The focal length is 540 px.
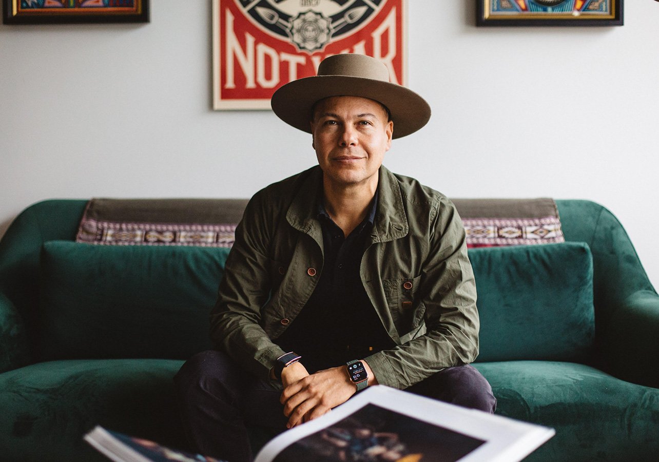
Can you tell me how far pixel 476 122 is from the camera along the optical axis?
234cm

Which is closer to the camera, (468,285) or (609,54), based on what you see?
(468,285)

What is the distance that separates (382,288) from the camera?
1489mm

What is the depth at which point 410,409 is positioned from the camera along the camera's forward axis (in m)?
0.82

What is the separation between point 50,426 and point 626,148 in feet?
7.79

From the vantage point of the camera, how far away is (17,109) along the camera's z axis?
2416 mm

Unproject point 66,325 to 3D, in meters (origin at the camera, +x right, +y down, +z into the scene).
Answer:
(-0.91, 0.33, 1.88)

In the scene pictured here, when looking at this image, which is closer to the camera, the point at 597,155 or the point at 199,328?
the point at 199,328

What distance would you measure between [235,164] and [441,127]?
0.92 metres

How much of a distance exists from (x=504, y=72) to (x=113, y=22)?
171 cm

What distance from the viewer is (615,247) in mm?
2049

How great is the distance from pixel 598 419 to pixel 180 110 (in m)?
1.96

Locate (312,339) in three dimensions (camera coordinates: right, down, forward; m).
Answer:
(-0.05, 0.31, 1.56)

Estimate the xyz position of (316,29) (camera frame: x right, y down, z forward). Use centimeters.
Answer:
(-6, -87, 233)

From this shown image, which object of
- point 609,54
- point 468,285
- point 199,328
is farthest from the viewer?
point 609,54

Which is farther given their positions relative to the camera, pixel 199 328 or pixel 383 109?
pixel 199 328

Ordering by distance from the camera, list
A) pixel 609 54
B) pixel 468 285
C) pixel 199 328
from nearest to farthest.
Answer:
pixel 468 285 → pixel 199 328 → pixel 609 54

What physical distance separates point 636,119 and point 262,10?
1.68 m

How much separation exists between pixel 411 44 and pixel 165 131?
45.0 inches

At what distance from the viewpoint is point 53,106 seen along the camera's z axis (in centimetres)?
240

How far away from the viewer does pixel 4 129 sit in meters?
2.42

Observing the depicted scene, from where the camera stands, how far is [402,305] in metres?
1.51

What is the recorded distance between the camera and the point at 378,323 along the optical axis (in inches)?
59.7
